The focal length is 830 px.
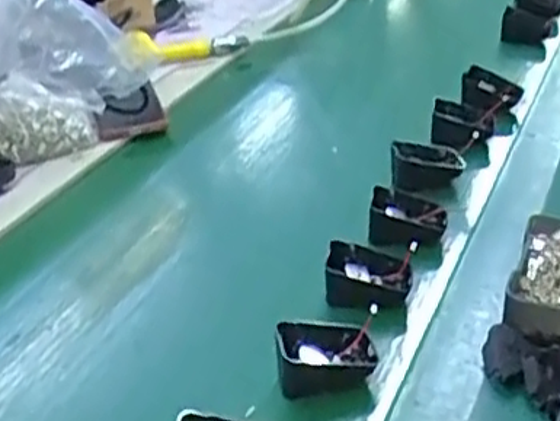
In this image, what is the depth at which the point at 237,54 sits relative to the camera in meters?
1.159

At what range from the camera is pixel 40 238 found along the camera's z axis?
32.70 inches

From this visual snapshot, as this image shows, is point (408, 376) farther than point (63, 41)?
No

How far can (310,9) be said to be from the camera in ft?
4.661

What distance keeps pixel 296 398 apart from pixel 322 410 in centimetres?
2.0

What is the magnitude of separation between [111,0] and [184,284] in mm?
571

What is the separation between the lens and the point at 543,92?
99.9 cm

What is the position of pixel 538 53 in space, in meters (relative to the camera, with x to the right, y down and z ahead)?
(0.382, -0.231, 1.198)

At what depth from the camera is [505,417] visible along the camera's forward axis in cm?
54.8

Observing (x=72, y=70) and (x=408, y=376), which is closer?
(x=408, y=376)

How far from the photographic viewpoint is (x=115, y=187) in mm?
889

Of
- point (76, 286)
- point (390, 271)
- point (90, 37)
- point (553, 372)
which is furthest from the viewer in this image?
point (90, 37)

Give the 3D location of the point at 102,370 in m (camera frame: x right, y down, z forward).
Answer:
(-0.124, 0.112, 0.602)

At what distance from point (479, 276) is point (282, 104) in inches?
15.04

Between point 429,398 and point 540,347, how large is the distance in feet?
0.277

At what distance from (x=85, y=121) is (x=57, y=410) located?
0.416 metres

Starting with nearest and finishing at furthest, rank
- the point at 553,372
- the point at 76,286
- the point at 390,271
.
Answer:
the point at 553,372 < the point at 390,271 < the point at 76,286

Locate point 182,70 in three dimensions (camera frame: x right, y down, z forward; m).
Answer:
(-0.133, -0.191, 1.144)

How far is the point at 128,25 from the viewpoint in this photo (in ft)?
3.723

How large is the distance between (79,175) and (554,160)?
0.503 meters

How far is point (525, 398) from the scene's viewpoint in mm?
549

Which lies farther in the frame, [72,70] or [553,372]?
[72,70]

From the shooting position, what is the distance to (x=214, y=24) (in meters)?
1.257
